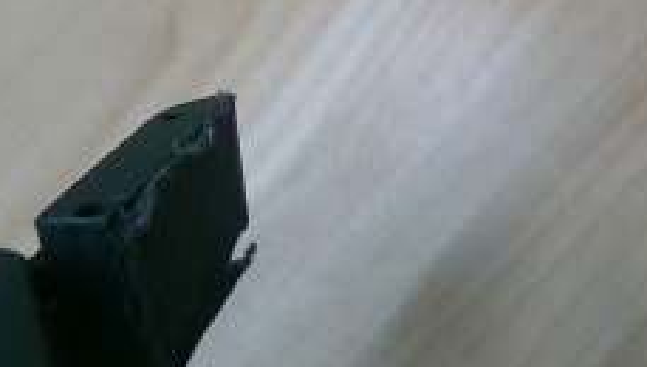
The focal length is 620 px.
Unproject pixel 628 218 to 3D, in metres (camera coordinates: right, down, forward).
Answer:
(0.062, 0.007, 0.118)

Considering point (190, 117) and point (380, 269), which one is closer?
point (190, 117)

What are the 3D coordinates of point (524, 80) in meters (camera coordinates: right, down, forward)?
(0.046, -0.024, 0.135)

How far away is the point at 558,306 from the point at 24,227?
0.135 m

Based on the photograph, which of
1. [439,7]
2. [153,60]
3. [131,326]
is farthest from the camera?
[153,60]

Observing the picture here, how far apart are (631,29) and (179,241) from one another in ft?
0.357

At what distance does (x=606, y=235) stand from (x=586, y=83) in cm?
3.5

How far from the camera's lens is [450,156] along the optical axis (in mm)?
136

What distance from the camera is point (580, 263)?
119mm

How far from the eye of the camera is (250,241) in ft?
0.486

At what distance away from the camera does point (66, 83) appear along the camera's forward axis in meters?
0.184

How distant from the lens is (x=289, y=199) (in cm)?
14.8

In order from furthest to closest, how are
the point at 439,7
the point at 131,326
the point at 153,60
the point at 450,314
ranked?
the point at 153,60
the point at 439,7
the point at 450,314
the point at 131,326

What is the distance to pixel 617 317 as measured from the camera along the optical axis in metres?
0.113

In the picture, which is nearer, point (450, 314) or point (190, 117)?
point (190, 117)

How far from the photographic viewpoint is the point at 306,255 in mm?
142

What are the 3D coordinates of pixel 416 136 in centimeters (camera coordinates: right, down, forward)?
(2.2, -1.1, 14.0)

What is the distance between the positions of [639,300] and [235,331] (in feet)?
0.282

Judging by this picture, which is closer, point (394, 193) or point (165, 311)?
point (165, 311)

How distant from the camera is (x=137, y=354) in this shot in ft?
0.229

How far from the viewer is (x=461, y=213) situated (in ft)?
0.431

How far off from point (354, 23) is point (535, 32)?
0.151 feet

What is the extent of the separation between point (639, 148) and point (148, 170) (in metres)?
0.098
